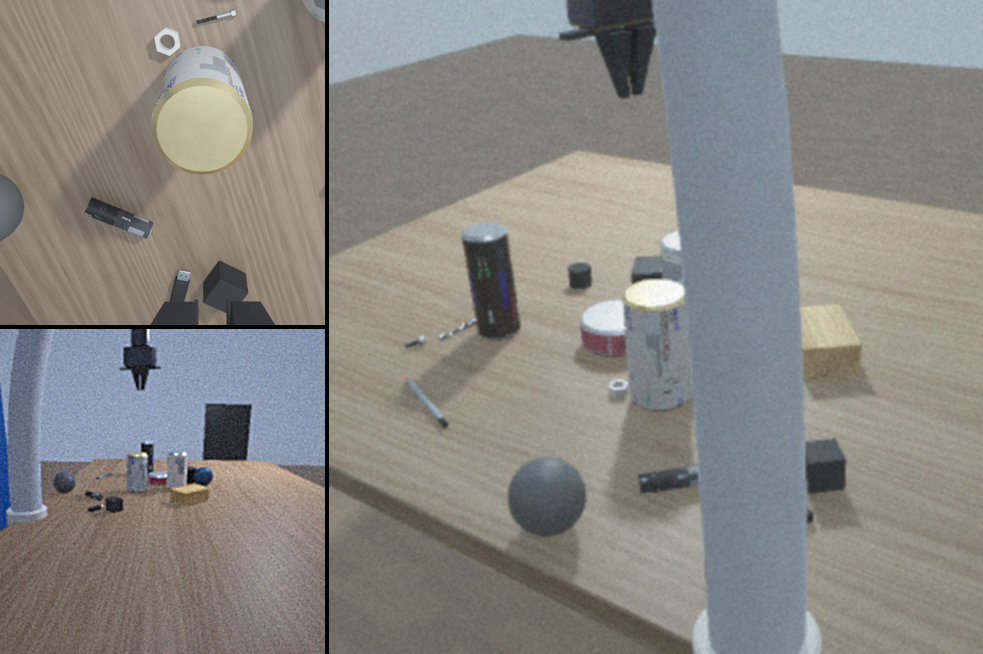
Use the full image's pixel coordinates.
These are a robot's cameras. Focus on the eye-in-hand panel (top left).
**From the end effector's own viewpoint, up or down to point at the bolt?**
Up

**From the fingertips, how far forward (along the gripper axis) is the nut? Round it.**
About 30 centimetres

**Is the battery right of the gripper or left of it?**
Left

